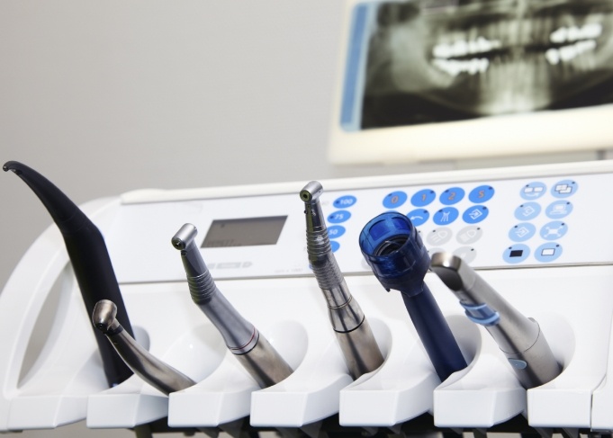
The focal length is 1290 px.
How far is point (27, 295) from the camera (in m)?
0.986
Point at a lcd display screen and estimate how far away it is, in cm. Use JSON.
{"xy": [244, 232], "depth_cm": 99.5}
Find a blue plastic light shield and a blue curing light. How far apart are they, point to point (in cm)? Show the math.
Blue plastic light shield: pixel (395, 252), depth ≈ 73.4 cm
Blue curing light: pixel (408, 279), depth ≈ 75.4 cm
Gap across the image ≈ 1.9 cm
Depth gap = 75.4 − 73.4 = 2.0 cm
Total distance = √(gap across the image² + depth gap²) = √(1.9² + 2.0²) = 2.8 cm
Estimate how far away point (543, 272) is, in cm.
86.0
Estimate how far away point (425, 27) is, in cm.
118.6
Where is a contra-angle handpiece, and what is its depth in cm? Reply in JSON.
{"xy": [338, 290], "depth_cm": 81.4}
